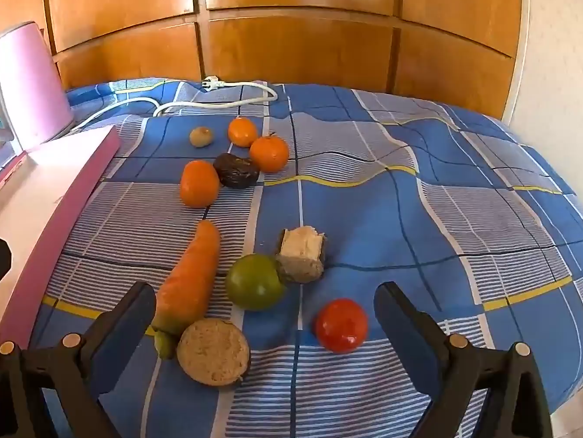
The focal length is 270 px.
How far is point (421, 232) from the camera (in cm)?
19.3
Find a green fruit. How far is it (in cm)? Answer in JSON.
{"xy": [255, 282], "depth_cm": 14.0}
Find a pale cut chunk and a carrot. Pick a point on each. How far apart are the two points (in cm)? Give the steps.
Pale cut chunk: at (302, 253), depth: about 15.4 cm
Carrot: at (192, 274), depth: about 14.4 cm
Difference in the image plane: about 6.4 cm
Depth difference = 15.4 - 14.4 = 1.0 cm
Distance = sqrt(difference in the image plane^2 + depth difference^2) = sqrt(6.4^2 + 1.0^2) = 6.5 cm
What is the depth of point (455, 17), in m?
0.356
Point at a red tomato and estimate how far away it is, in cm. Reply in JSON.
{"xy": [341, 325], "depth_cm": 12.2}
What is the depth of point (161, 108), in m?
0.347
